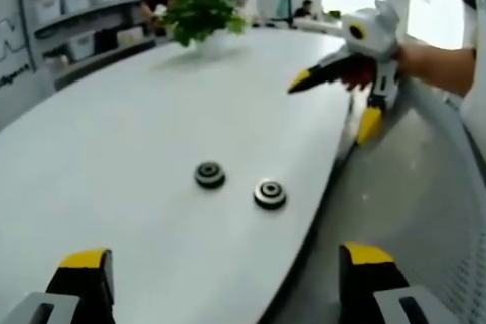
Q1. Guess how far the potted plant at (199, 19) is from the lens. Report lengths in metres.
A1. 0.731 m

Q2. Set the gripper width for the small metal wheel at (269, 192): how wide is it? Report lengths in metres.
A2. 0.041 m

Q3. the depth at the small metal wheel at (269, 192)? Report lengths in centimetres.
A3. 27.0 cm

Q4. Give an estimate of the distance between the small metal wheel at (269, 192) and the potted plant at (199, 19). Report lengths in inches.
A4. 29.6 in

